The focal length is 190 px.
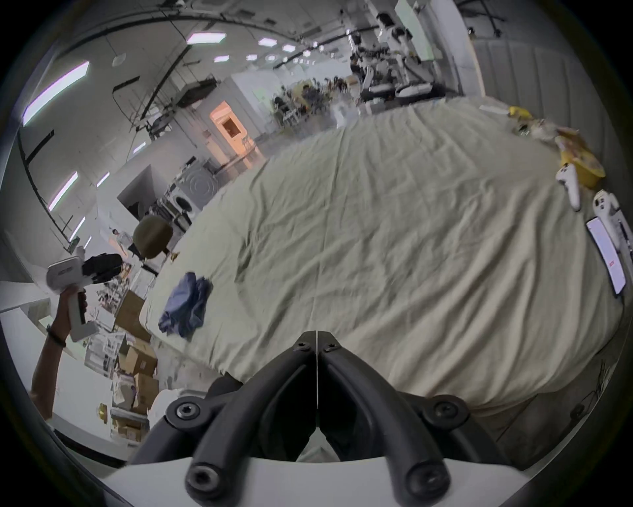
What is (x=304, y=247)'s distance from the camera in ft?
1.234

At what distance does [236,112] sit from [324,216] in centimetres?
766.9

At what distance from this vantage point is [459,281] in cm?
19.8

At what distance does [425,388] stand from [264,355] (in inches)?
9.25

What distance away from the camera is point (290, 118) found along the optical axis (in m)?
4.565

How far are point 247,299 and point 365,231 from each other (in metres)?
0.268

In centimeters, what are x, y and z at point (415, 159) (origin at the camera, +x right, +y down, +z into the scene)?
(24.8, -23.6, 38.9)

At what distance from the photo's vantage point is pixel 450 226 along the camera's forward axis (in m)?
0.249

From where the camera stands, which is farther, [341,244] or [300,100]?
[300,100]

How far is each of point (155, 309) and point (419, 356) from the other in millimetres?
948

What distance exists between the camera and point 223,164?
6.342m

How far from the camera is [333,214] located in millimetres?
399

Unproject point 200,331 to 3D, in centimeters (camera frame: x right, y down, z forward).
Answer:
(-27.6, 18.5, 36.6)

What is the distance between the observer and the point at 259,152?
464.7 cm

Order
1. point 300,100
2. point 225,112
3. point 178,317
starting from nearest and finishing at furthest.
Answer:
point 178,317
point 300,100
point 225,112

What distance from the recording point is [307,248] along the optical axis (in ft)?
1.215

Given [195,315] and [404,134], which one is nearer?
[195,315]

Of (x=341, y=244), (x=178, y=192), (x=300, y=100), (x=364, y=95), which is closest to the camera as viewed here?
(x=341, y=244)

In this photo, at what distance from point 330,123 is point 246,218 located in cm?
378.3

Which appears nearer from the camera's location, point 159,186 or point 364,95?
point 364,95

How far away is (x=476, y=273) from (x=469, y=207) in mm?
131

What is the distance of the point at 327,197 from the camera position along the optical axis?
0.451m

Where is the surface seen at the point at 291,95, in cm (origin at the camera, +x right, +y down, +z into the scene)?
(-79.3, -504.7, 453.2)
